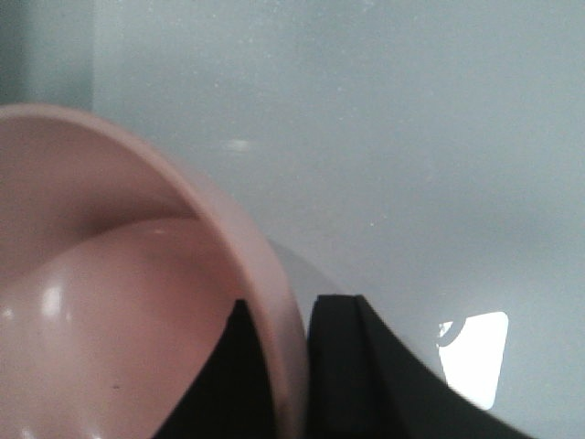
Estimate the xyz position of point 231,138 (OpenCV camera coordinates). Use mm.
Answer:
(-21, -26, 163)

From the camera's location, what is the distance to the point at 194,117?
0.542 ft

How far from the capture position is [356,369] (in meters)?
0.084

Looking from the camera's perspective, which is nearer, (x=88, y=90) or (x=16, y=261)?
(x=16, y=261)

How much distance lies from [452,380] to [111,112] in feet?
0.512

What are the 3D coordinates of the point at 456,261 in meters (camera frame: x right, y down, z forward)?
(0.056, 0.018, 0.152)

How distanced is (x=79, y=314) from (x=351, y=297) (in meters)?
0.096

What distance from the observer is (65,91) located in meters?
0.174

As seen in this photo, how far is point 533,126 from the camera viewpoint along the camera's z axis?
0.144 metres

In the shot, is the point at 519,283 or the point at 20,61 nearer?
the point at 519,283

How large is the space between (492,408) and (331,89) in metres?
0.122

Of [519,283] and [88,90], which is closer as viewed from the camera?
[519,283]

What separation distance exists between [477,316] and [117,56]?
0.520ft

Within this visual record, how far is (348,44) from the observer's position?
0.501 ft

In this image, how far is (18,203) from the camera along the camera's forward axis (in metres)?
0.134

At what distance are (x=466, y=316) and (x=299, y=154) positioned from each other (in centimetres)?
8.0

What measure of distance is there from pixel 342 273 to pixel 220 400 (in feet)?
0.301

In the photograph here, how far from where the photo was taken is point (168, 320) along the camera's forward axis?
0.149 metres

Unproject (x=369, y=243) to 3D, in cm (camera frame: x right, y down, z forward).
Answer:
(2.8, 1.2, 15.7)

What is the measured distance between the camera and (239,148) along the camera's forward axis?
16.3 cm

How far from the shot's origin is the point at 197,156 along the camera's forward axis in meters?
0.167
